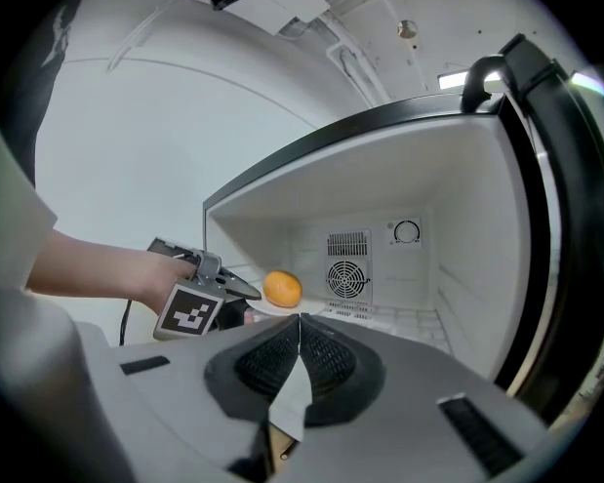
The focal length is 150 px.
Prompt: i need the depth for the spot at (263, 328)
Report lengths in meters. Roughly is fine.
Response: 0.08 m

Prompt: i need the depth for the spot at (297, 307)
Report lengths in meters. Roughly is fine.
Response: 0.25 m

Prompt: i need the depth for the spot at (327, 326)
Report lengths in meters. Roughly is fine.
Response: 0.08 m

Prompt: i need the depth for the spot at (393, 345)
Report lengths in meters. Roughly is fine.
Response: 0.06 m

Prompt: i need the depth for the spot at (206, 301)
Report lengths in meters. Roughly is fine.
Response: 0.12 m

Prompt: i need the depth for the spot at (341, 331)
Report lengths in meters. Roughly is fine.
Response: 0.08 m

